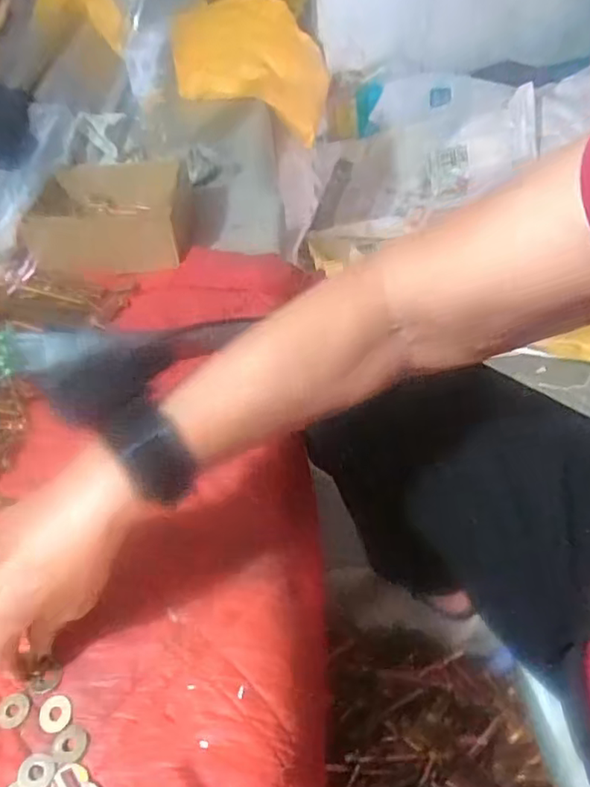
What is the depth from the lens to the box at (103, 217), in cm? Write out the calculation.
Edge pixels: (19, 226), (190, 213)
True span across the line of sight ≈ 21.5 cm
Span in the image = √((190 - 19)² + (226 - 213)²) = 171 px
Focal length ≈ 590 px
Distance from the camera = focal length · true span / span in the image = 590 · 21.5 / 171 = 74.2 cm
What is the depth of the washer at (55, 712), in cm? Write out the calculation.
Edge pixels: (54, 694), (54, 734)
True span across the line of sight ≈ 2.4 cm
Span in the image = 734 - 694 = 40 px
Distance from the camera = focal length · true span / span in the image = 590 · 2.4 / 40 = 35.4 cm
